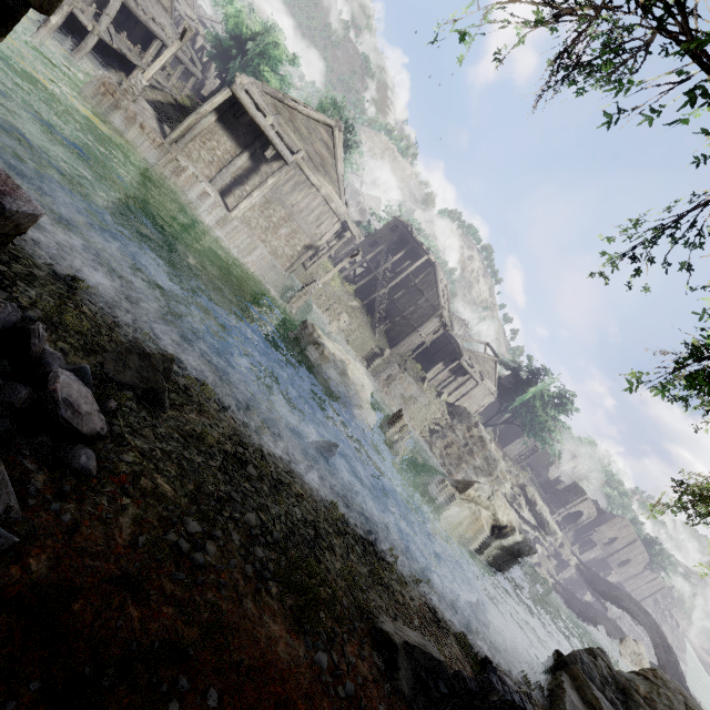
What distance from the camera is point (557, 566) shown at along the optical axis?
1805 inches

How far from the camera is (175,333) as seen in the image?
9.24 m

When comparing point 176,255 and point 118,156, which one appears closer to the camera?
point 176,255

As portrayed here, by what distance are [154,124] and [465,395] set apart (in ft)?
126

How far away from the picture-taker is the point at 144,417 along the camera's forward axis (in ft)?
17.4

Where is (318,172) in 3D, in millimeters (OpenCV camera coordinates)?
(-2363, -11960, 23266)

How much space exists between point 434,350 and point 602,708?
37.1m

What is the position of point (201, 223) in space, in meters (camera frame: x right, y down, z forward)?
(-8.51, -7.28, 19.66)

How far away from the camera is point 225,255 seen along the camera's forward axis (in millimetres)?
19688

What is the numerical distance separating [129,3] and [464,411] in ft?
137

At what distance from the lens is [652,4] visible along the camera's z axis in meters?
2.40

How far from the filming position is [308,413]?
1422 centimetres

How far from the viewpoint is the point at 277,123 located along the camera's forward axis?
20.7 m

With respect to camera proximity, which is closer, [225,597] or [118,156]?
[225,597]

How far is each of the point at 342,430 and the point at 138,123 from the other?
18.8 meters

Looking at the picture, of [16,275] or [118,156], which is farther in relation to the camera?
[118,156]

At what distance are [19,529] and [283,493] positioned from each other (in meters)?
4.79

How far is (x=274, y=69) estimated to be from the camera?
37688mm

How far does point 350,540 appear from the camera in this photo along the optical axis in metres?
8.07

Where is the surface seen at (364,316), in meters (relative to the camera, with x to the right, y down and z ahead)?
(0.96, -3.89, 36.06)

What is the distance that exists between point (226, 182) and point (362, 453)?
18707 mm

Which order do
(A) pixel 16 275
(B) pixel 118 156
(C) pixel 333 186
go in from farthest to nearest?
(C) pixel 333 186, (B) pixel 118 156, (A) pixel 16 275

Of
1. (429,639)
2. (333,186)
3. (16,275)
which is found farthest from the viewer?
(333,186)
